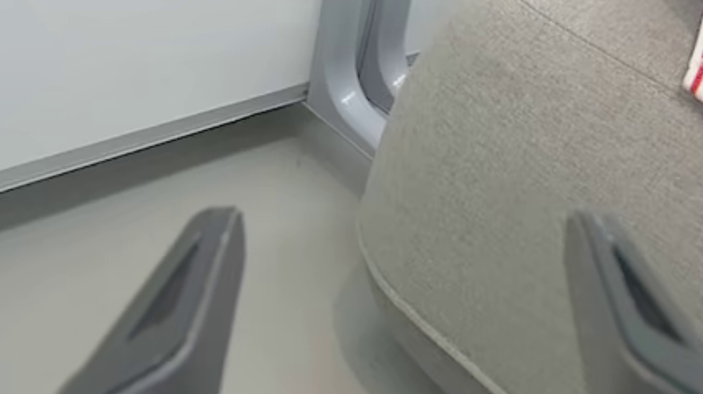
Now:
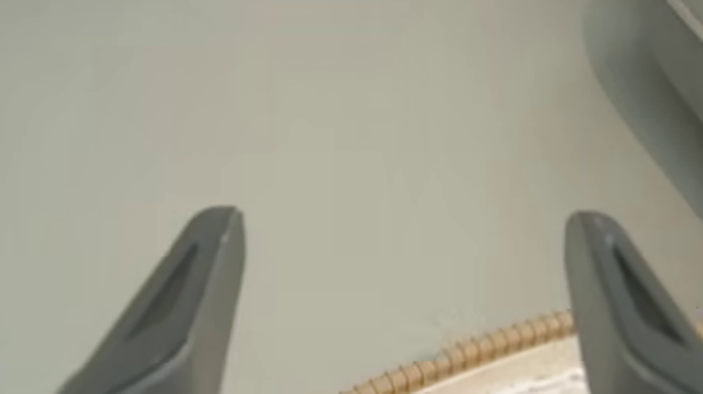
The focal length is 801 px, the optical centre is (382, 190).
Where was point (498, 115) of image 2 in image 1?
out of view
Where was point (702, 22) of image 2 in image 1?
[427, 322]
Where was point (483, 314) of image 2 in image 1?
out of view
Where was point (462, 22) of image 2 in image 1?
hidden
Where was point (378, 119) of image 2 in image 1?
out of view
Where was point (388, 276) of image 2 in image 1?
out of view
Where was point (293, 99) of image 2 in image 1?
out of view
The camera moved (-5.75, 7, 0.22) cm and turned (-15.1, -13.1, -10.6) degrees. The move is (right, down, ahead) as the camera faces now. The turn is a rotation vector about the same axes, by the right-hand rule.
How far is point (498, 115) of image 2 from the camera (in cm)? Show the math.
Same point in image 1: out of view, so can't triangulate
Estimated depth ≈ 57.9 cm
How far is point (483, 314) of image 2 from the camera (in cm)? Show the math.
Same point in image 1: out of view, so can't triangulate
Estimated depth ≈ 49.3 cm
